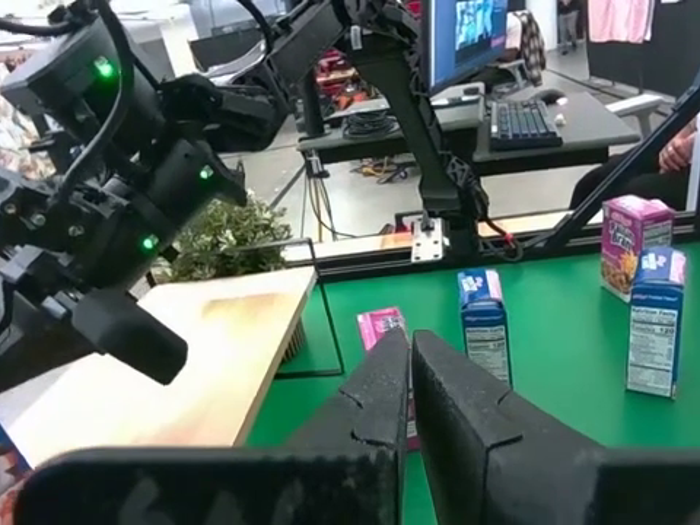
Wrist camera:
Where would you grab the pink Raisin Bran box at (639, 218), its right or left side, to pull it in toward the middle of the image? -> left
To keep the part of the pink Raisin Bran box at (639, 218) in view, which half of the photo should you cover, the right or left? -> left
